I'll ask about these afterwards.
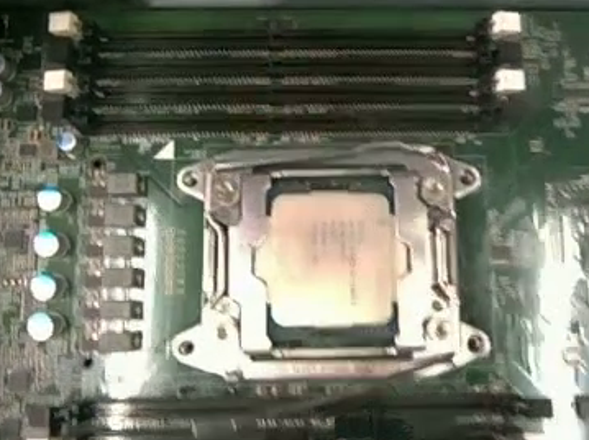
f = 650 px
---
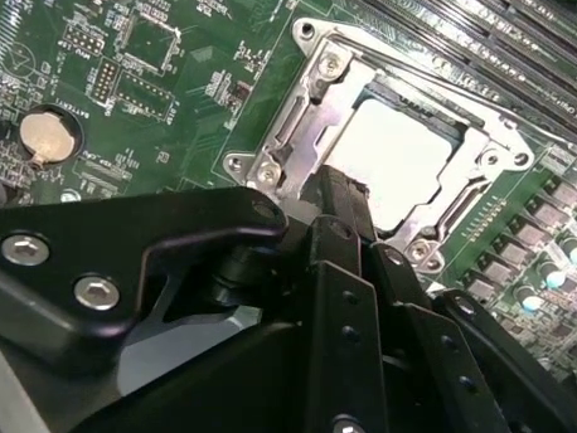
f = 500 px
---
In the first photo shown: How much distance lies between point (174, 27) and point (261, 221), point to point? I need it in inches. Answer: around 3.1 inches
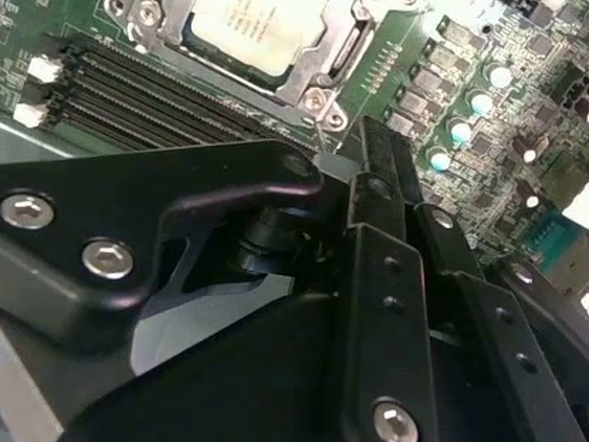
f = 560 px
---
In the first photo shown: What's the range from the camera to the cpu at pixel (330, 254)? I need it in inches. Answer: around 8.4 inches
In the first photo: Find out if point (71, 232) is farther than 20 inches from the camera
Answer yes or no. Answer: no
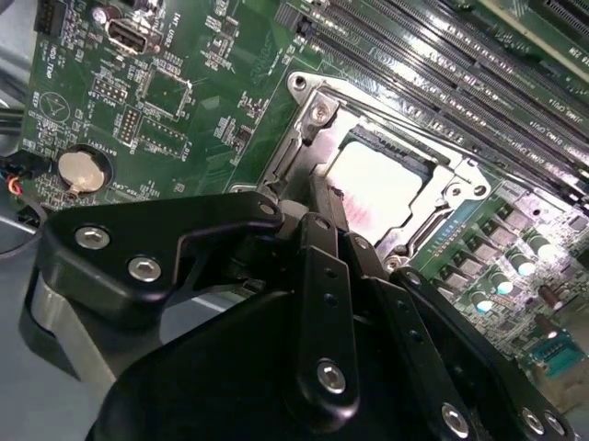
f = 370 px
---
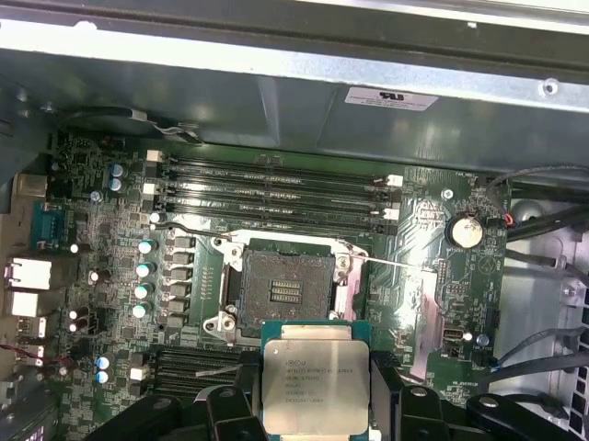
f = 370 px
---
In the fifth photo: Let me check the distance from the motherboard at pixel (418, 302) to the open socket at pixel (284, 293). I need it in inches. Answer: around 3.5 inches
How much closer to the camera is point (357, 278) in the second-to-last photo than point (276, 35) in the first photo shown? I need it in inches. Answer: 4.9 inches
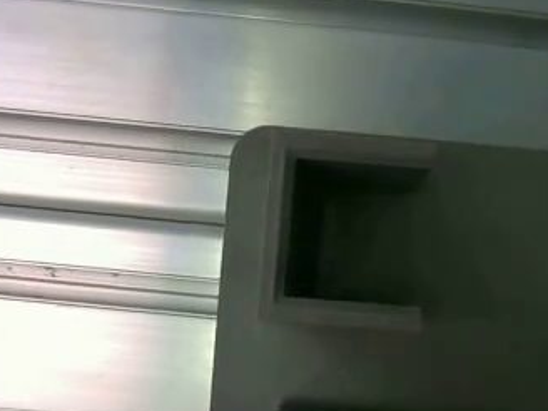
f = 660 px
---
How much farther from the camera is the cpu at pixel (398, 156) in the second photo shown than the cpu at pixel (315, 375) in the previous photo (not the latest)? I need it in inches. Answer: 1.7 inches
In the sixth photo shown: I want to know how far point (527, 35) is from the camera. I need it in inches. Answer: around 7.0 inches
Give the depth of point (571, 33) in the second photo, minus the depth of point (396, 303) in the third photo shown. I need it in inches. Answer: 3.2 inches
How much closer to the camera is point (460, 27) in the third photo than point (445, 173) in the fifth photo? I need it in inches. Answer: 1.6 inches
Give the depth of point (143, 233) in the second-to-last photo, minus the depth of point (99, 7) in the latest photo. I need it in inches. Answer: 2.1 inches
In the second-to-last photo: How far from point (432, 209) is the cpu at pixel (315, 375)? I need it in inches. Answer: around 5.9 inches
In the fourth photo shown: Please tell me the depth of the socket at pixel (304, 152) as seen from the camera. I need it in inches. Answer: around 6.1 inches
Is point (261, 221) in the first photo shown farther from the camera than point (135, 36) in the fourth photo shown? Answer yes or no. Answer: yes
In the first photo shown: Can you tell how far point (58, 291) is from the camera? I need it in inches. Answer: around 8.6 inches
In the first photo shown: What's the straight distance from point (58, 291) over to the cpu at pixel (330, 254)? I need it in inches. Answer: around 3.5 inches
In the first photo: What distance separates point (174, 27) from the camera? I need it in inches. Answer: around 9.3 inches
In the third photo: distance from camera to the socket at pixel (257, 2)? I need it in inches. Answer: around 7.9 inches
